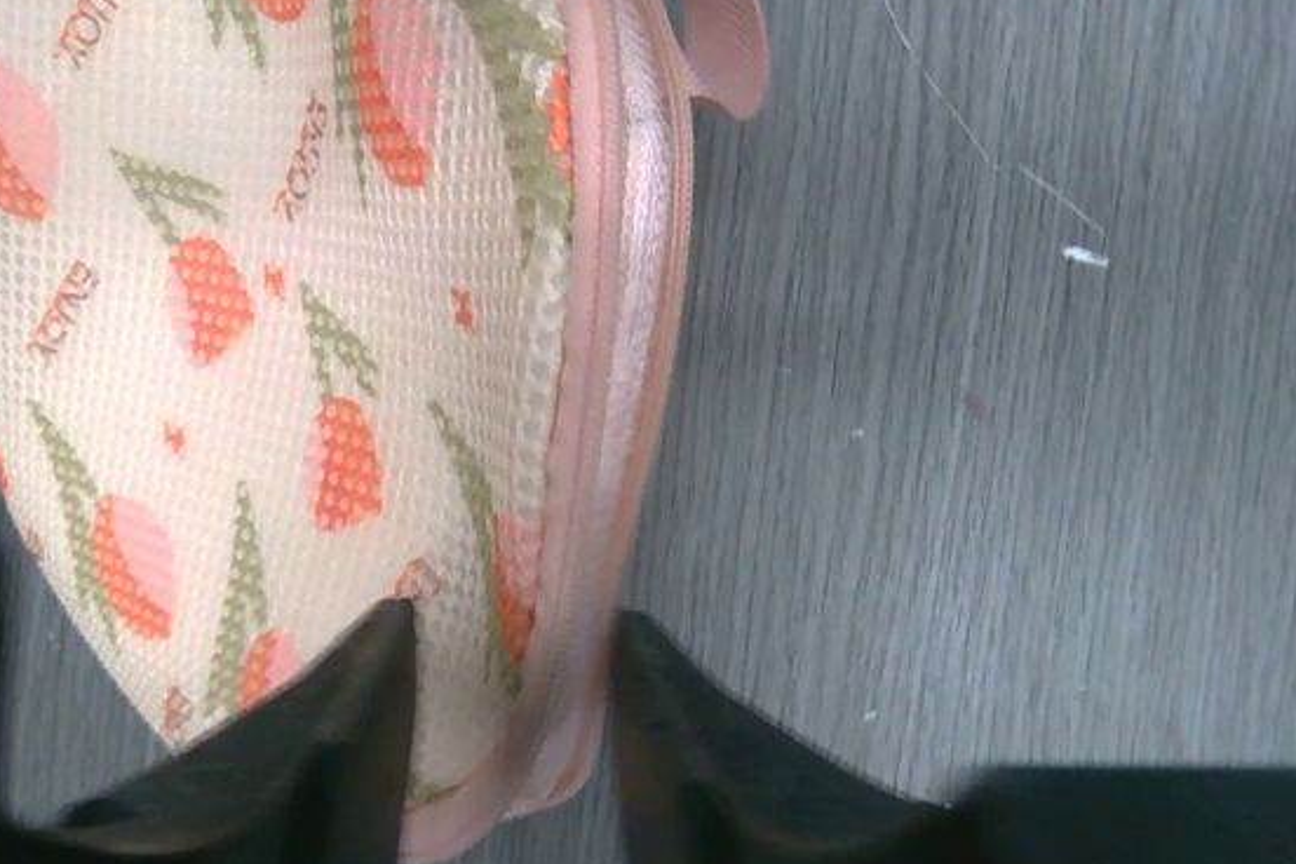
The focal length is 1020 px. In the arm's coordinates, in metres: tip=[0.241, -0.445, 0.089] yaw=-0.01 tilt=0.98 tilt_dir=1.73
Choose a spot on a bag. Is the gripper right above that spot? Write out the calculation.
Bag: at (289, 165)
Where the gripper would land: (510, 627)
Offset right in the picture ≈ -0.038 m
Offset up in the picture ≈ 0.074 m
Picture right, in the arm's axes = (cos(yaw), sin(yaw)) = (cos(-0.01), sin(-0.01)) = (1.000, -0.010)
Picture up, in the arm's axes = (-sin(yaw), cos(yaw)) = (0.010, 1.000)
Move = offset right * picture right + offset up * picture up = -0.038 * (1.000, -0.010) + 0.074 * (0.010, 1.000) = (-0.037, 0.074) m
New position = tip + move = (0.241, -0.445) + (-0.037, 0.074) = (0.204, -0.371) m
Length of the move = sqrt((-0.037)^2 + 0.074^2) = 0.083 m
Lined up (within 0.02 m)? 0.083 >= 0.02, so no
